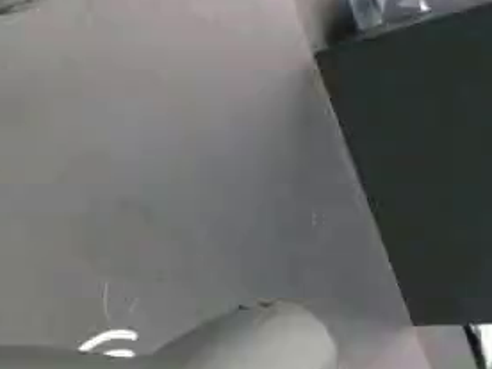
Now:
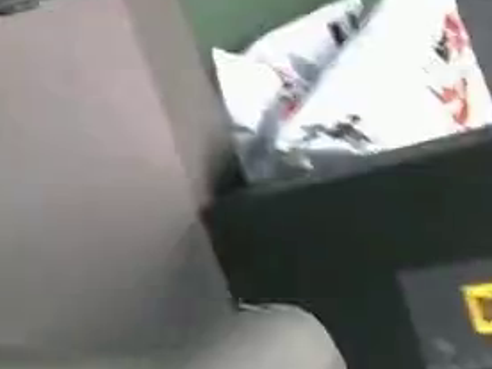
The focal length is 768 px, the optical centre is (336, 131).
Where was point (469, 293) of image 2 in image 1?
out of view
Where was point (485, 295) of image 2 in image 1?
out of view
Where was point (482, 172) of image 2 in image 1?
out of view
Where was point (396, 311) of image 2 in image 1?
out of view
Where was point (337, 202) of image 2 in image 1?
[462, 38]
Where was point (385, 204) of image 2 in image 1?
out of view
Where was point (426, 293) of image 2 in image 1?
out of view
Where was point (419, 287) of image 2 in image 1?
out of view
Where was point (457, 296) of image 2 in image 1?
out of view
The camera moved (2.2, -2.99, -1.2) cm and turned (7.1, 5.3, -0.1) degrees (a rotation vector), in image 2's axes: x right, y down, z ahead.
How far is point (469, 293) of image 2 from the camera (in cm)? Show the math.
Same point in image 1: out of view, so can't triangulate
Depth ≈ 31.5 cm
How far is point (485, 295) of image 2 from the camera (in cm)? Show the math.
Same point in image 1: out of view, so can't triangulate
Depth ≈ 31.2 cm
